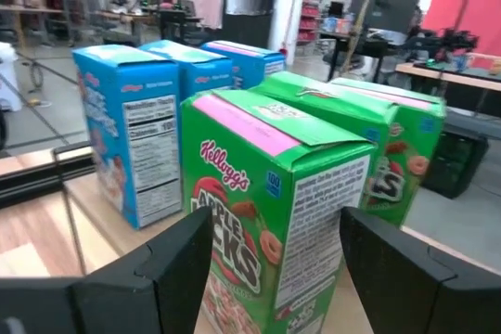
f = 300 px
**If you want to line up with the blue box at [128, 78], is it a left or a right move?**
left

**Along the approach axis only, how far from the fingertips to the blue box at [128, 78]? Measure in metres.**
0.10 metres

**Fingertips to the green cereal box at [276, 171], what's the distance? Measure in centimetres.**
2 centimetres

